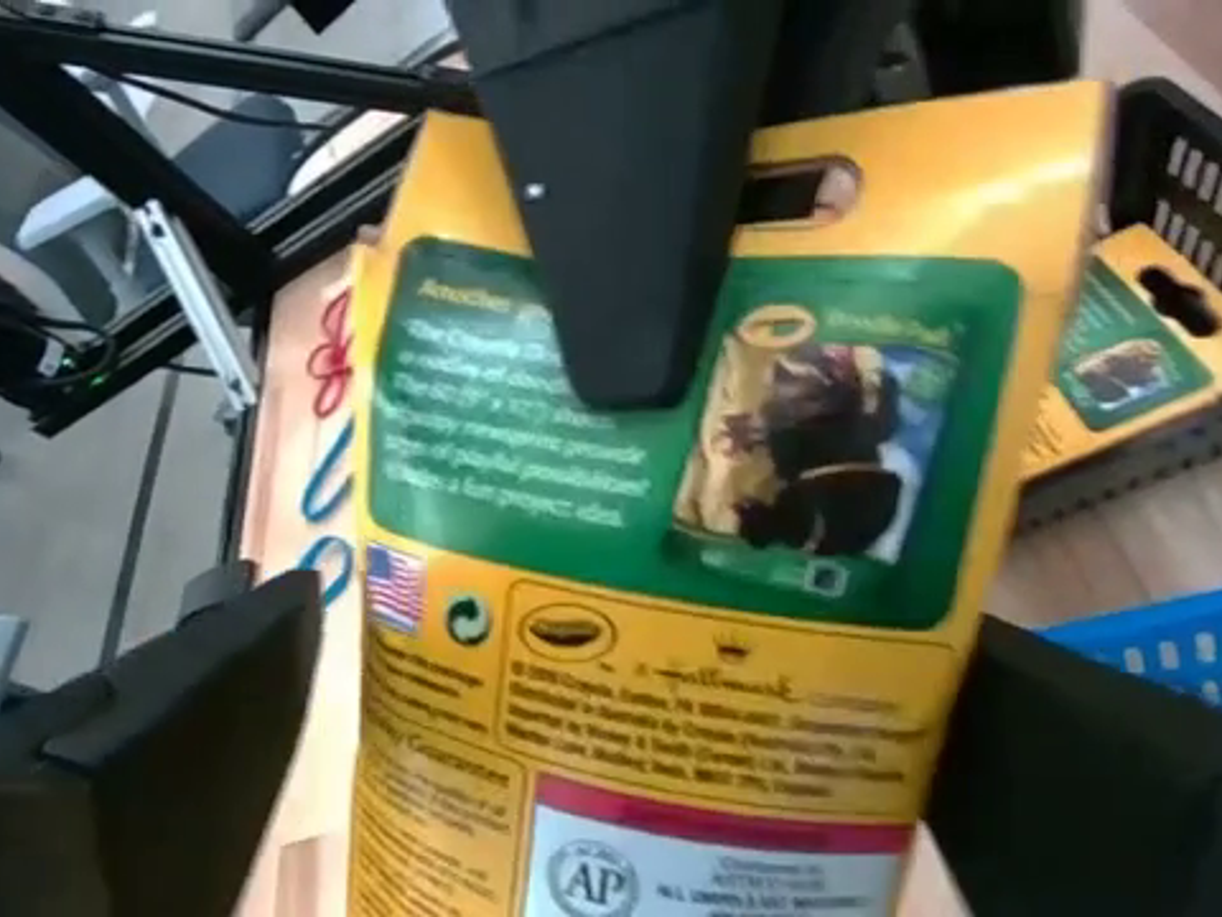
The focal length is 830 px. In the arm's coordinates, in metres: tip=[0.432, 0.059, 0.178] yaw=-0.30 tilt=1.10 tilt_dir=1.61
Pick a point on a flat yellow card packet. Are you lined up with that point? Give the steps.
Flat yellow card packet: at (686, 510)
Where the gripper would land, going straight down: (590, 601)
Offset right in the picture ≈ 0.024 m
Offset up in the picture ≈ -0.010 m, ignoring height (the point only appears above the landing spot because of the viewpoint)
Picture right, in the arm's axes = (cos(yaw), sin(yaw)) = (cos(-0.30), sin(-0.30)) = (0.955, -0.296)
Picture up, in the arm's axes = (-sin(yaw), cos(yaw)) = (0.296, 0.955)
Move = offset right · picture right + offset up · picture up = 0.024 · (0.955, -0.296) + (-0.010) · (0.296, 0.955) = (0.020, -0.017) m
Target = tip + move = (0.432, 0.059) + (0.020, -0.017) = (0.452, 0.042) m
Length of the move = √(0.020² + (-0.017)²) = 0.026 m
Lined up (within 0.02 m)? 0.026 ≥ 0.02, so no
